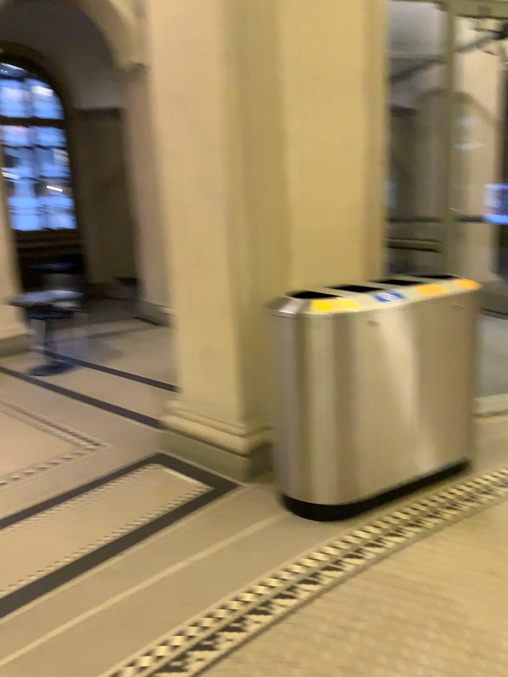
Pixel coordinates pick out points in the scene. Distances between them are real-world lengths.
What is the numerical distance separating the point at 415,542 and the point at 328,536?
0.36m

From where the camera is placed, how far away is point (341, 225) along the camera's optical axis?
3205 millimetres

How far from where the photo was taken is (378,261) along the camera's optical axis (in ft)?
11.7

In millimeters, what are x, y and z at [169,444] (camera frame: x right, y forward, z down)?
(-496, 3338, 673)

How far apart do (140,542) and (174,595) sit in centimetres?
40

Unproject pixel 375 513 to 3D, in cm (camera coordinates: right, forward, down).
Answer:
(56, 257, 83)

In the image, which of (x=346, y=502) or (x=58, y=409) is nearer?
(x=346, y=502)

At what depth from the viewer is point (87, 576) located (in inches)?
87.6

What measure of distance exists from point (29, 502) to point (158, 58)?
91.2 inches

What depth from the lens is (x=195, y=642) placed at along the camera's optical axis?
1862 mm

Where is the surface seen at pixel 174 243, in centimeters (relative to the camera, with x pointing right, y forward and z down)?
(-42, 299, -47)

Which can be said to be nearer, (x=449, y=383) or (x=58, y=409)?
(x=449, y=383)

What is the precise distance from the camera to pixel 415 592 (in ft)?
6.70

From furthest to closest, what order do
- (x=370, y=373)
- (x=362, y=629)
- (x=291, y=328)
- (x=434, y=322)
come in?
(x=434, y=322) > (x=370, y=373) > (x=291, y=328) > (x=362, y=629)

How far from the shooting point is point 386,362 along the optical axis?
262 centimetres

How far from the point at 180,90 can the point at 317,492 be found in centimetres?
203

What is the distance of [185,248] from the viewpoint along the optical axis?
2939 mm

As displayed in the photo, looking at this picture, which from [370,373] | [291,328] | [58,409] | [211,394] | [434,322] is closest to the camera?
[291,328]

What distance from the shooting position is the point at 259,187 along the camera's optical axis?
9.32ft

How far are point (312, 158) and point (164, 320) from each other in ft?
3.98

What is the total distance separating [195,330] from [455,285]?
4.42ft

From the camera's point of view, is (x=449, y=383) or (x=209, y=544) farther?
(x=449, y=383)

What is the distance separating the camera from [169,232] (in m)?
3.02
